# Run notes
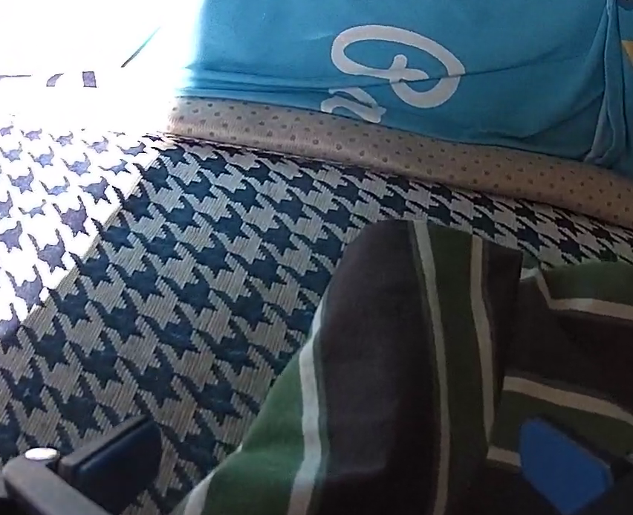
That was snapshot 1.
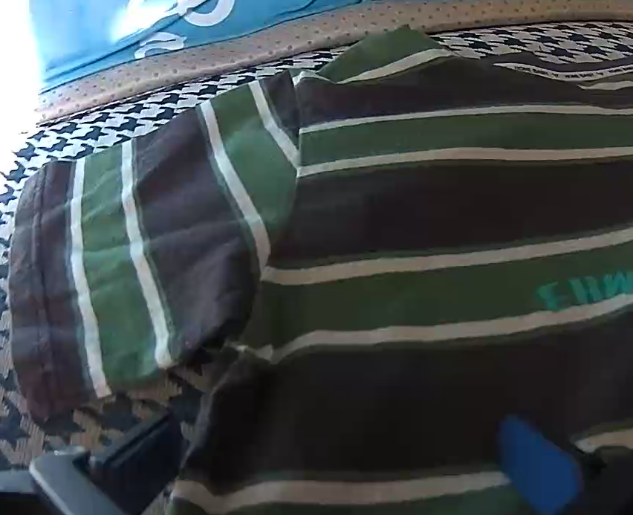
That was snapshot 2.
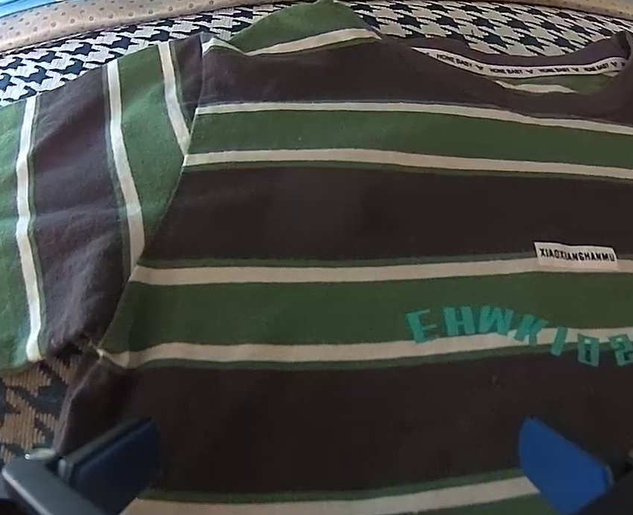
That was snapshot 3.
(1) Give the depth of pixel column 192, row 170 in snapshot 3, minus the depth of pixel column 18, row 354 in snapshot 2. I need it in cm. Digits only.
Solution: 2.9
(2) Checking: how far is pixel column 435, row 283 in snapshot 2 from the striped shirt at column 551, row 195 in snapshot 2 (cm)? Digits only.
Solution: 7.0
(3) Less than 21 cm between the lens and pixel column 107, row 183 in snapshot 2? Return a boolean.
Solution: False
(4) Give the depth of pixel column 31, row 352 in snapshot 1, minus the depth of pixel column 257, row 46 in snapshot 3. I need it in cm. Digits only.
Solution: -6.7
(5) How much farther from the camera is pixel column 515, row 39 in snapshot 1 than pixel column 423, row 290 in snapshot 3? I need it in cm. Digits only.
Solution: 9.4
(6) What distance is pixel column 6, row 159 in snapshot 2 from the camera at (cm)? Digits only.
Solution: 32.2
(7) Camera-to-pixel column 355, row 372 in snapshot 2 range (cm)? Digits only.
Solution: 16.8
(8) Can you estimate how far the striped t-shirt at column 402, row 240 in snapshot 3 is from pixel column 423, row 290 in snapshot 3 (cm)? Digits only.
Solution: 2.3
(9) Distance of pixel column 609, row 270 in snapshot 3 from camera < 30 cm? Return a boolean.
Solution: True
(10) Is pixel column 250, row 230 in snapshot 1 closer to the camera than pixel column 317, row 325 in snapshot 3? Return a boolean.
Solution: False
